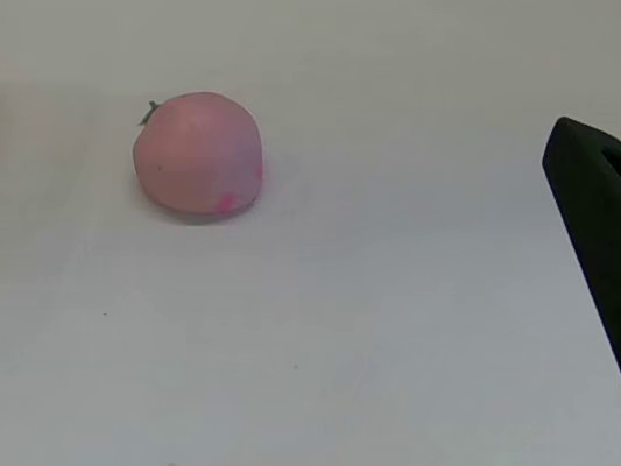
Q1. How far apart, point to point, are the surface at (x=600, y=345) and the surface at (x=431, y=167)?
1: 0.205 m
2: 0.112 m
3: 0.061 m
4: 0.033 m
A1. 2

Q2. How far apart, point to point, are the surface at (x=404, y=345) and the surface at (x=440, y=299)?
1: 0.017 m
2: 0.006 m
3: 0.010 m
4: 0.029 m
A2. 4

Q3. How far apart, point to point, are the surface at (x=300, y=25) and the surface at (x=389, y=2)?
1: 0.137 m
2: 0.030 m
3: 0.064 m
A3. 3

Q4. the depth at the surface at (x=300, y=25)?
1: 0.146 m
2: 0.460 m
3: 0.259 m
4: 0.082 m
A4. 2

Q5. I want to know how far the surface at (x=600, y=345) is from the camera.
1: 0.512 m
2: 0.320 m
A5. 2

Q6. Which has more distance from the camera: the surface at (x=389, y=2) or the surface at (x=308, y=358)?
1: the surface at (x=389, y=2)
2: the surface at (x=308, y=358)
A6. 1

Q7. the surface at (x=431, y=167) vs the surface at (x=404, y=345), which is further away
1: the surface at (x=431, y=167)
2: the surface at (x=404, y=345)
A7. 1

Q8. Range to the surface at (x=440, y=299)?
1: 0.083 m
2: 0.165 m
3: 0.326 m
4: 0.645 m
A8. 3

